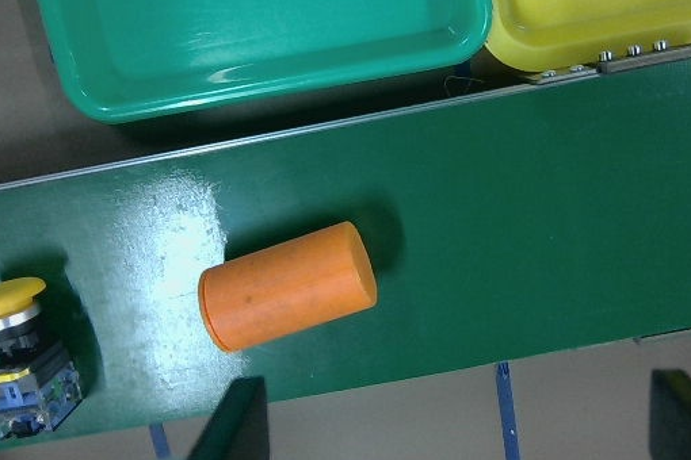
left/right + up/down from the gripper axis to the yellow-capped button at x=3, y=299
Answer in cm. 21.7 cm left / 3.0 cm down
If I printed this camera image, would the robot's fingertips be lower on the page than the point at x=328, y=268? yes
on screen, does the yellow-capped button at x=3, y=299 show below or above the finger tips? above
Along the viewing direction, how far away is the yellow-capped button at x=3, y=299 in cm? around 31.8 cm
